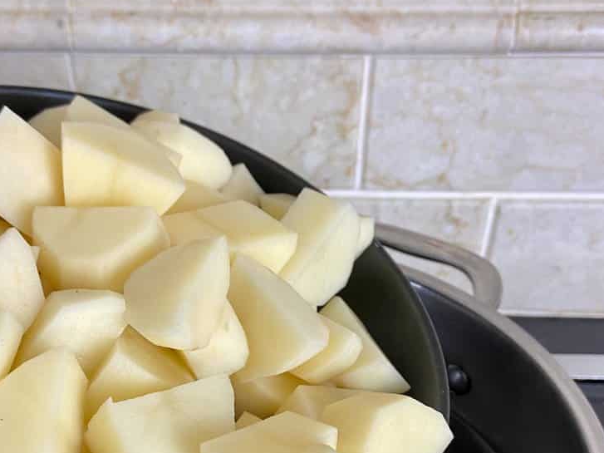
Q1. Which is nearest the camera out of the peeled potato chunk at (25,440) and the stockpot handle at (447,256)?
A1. peeled potato chunk

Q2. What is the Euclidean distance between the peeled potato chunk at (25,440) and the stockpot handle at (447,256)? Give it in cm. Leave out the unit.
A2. 21.2

